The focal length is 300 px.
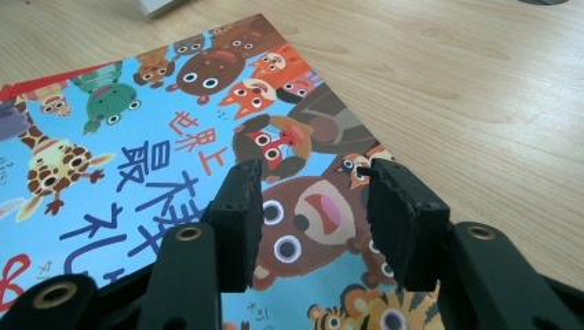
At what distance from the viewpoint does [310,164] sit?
0.478ft

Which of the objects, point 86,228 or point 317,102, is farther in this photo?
point 317,102

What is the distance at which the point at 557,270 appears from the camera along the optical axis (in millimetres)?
128

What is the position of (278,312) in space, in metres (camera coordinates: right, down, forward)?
(-0.004, 0.054, 0.109)

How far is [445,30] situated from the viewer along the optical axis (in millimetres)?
235

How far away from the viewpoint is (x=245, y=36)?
0.214 metres

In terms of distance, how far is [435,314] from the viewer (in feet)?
0.343

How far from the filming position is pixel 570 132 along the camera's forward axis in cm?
16.8

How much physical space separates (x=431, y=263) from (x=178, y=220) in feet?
0.343

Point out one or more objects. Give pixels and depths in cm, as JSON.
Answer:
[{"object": "cover", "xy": [138, 171], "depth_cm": 15.2}]

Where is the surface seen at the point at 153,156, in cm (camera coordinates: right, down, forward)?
(-7.2, -0.5, 15.7)

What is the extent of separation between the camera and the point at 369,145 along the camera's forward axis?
0.150 meters

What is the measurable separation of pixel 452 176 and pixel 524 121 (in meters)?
0.063

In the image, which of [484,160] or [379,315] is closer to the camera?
[379,315]

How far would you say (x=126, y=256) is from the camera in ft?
0.414

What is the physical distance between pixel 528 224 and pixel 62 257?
212 millimetres

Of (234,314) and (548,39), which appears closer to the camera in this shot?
(234,314)

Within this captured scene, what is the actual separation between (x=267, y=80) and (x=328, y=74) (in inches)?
2.09
